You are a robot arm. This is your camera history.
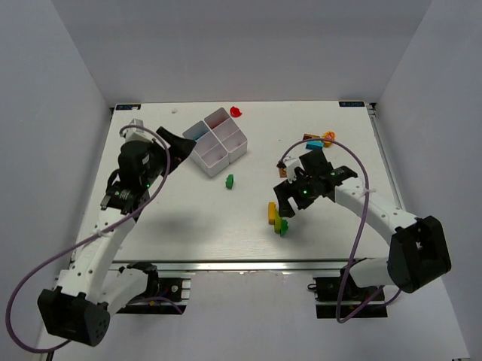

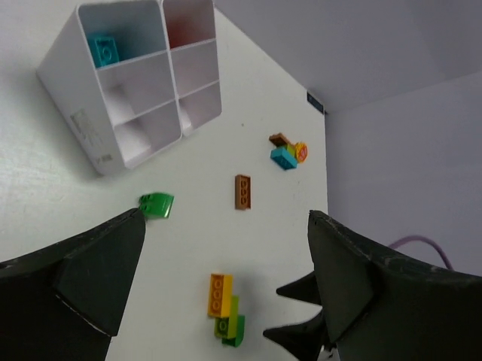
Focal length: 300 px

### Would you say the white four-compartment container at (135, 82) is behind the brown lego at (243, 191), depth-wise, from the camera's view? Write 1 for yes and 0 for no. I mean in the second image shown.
0

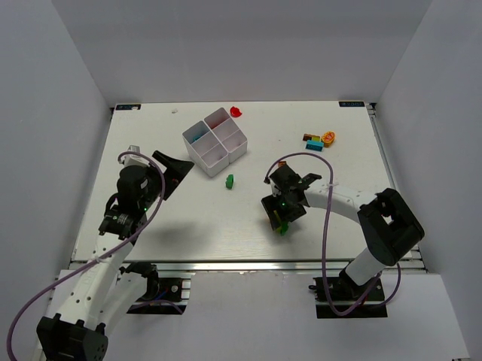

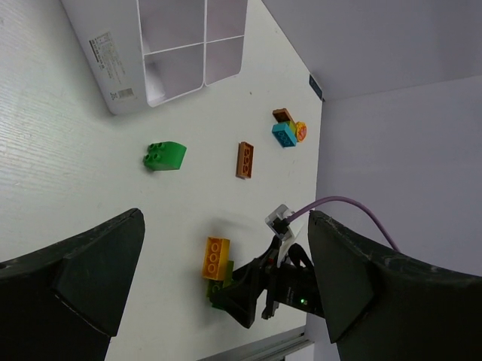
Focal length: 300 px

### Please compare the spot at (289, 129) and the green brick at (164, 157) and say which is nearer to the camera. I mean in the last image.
the green brick at (164, 157)

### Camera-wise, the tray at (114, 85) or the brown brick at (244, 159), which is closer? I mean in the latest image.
the tray

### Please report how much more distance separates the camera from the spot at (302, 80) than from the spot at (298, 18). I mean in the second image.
207 mm

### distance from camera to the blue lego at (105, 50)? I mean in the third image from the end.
324 mm

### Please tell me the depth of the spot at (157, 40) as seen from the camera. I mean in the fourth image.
368 mm

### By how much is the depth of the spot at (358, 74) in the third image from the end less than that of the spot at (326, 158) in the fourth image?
163 mm

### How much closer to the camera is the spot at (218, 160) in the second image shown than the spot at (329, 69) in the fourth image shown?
294 mm

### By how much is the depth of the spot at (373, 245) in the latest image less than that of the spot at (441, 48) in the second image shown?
573 mm

